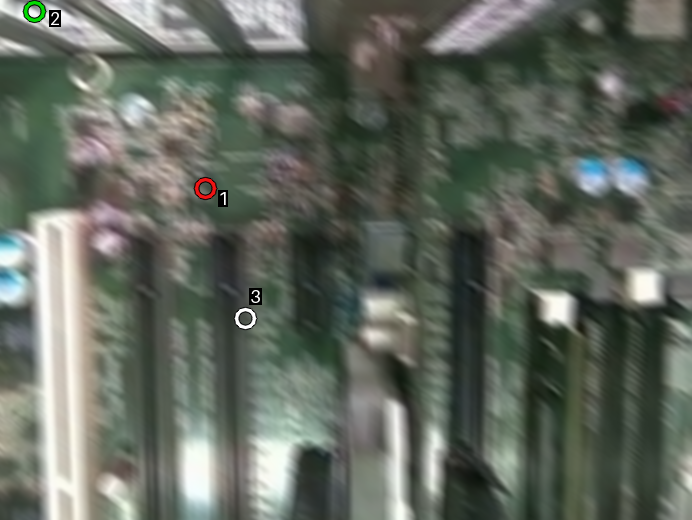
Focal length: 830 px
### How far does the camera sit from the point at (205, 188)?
About 21.0 centimetres.

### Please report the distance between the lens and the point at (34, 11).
About 14.7 centimetres.

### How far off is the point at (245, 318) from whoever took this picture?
About 21.4 centimetres.

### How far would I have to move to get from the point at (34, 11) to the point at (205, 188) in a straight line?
About 7.2 centimetres.

